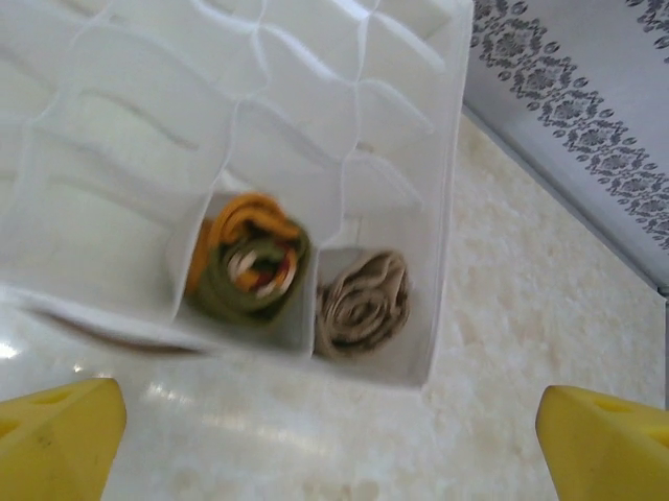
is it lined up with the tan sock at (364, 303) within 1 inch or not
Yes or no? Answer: No
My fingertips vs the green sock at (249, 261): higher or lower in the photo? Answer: Lower
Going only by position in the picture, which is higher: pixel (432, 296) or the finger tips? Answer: Pixel (432, 296)
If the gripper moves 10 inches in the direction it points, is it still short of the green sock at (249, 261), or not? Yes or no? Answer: No
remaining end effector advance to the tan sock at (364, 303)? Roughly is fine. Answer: Around 6 inches
